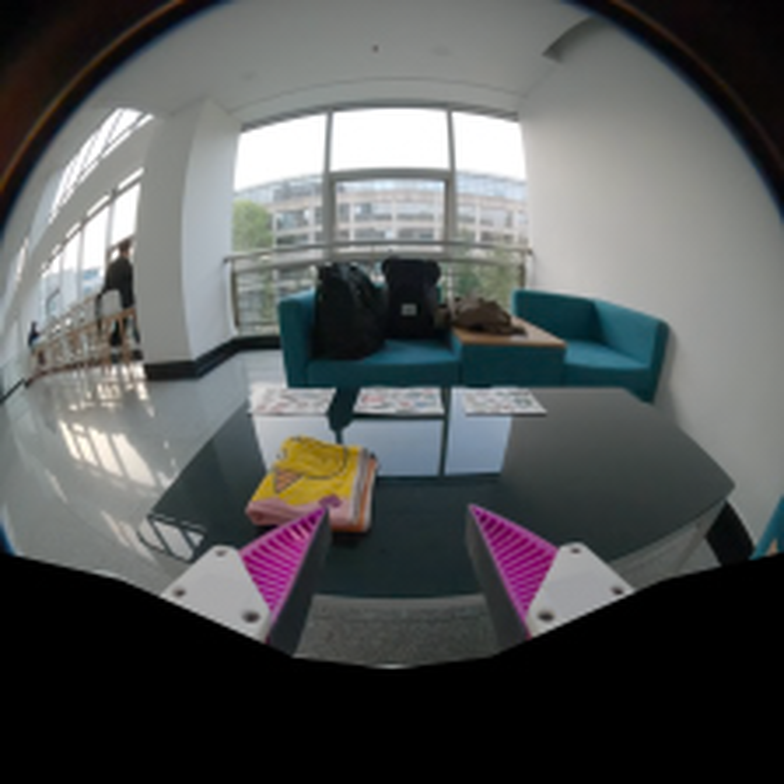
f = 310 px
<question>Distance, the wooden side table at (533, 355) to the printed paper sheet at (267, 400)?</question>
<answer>approx. 966 millimetres</answer>
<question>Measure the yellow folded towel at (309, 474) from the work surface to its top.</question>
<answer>approx. 47 millimetres</answer>
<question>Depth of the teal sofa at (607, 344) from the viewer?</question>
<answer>approx. 1464 millimetres</answer>
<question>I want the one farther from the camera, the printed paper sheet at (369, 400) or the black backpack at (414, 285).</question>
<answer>the black backpack</answer>
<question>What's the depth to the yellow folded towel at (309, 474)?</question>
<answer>approx. 442 millimetres</answer>
